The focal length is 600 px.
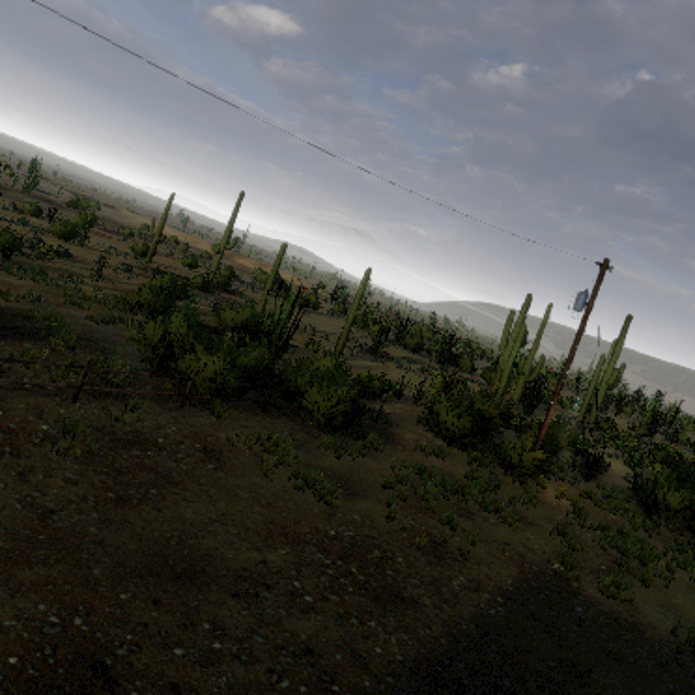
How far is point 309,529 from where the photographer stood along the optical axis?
11.1 m

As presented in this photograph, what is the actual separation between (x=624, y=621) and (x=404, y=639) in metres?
6.03

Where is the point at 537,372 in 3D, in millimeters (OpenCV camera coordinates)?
(10778, 1398, 32734)

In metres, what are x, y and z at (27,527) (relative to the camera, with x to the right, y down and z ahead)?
(-3.92, 2.21, 8.35)

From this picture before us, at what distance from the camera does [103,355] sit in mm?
17207

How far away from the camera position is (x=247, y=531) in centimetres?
1030

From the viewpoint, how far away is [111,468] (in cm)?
1081

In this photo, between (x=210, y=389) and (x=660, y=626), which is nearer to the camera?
(x=660, y=626)

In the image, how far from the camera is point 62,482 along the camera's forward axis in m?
9.78

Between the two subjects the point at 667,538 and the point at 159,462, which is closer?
the point at 159,462

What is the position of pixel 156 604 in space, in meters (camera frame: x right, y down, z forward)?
(-2.13, 2.92, 7.55)

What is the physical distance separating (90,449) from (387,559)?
5.45m

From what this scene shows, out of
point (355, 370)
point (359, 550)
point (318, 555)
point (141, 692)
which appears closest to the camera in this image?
point (141, 692)

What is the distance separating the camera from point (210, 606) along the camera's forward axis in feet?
26.0

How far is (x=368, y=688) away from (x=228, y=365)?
889cm

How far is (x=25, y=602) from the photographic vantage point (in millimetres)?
6881

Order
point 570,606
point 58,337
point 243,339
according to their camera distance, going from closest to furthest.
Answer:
point 570,606, point 58,337, point 243,339

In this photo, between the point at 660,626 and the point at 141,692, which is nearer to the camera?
the point at 141,692

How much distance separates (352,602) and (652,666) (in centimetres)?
573

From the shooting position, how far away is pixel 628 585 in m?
14.1

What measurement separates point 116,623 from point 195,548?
87.4 inches

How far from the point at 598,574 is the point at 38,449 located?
39.7 ft

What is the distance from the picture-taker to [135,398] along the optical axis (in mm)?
13199
